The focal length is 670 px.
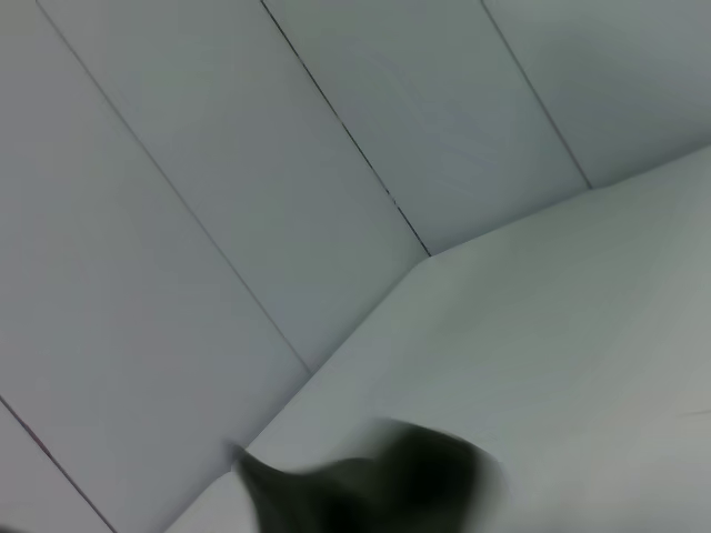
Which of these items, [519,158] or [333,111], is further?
[333,111]

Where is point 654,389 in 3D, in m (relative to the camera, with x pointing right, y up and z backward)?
(0.221, -0.090, -0.513)

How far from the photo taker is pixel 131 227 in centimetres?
100.0

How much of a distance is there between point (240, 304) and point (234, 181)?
209 mm

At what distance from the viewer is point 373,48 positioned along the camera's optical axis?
1.15 metres

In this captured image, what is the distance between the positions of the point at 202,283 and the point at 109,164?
0.729 ft

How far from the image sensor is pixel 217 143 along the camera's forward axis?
112.1 centimetres

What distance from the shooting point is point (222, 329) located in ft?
3.47

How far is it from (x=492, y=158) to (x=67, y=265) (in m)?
0.68

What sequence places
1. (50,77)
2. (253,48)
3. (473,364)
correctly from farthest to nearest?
(253,48), (50,77), (473,364)

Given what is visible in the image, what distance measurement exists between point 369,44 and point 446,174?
0.856 feet

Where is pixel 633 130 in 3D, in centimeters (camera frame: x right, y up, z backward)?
(38.7, 19.8, -96.6)

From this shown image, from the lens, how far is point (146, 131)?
3.433 ft

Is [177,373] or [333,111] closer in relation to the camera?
[177,373]

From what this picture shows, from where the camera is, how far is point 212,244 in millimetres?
1081

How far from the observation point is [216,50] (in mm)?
1153

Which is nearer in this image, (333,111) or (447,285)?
(447,285)

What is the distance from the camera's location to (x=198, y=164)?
109.2cm

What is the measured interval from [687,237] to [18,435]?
81.7cm

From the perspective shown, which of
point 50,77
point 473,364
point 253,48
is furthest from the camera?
point 253,48

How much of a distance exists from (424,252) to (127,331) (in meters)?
0.62

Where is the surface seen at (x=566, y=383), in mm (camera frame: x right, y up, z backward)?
(181, -101, -599)

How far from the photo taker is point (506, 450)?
1.847 feet
